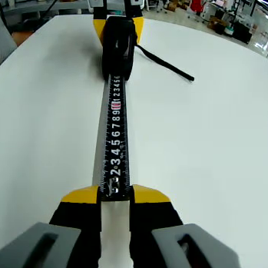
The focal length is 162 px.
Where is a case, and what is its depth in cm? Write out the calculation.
Position in the image: (119, 53)
Endpoints: (102, 48), (134, 48)
Apparent span = 134 - 102 = 32 px
Physical span: about 4.5 cm
Distance from the camera = focal length * physical span / apparent span = 162 * 4.5 / 32 = 22.8 cm
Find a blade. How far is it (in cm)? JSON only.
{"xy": [115, 143], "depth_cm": 15.0}
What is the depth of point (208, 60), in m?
0.355
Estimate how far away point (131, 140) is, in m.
0.178
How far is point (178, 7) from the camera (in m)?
4.049
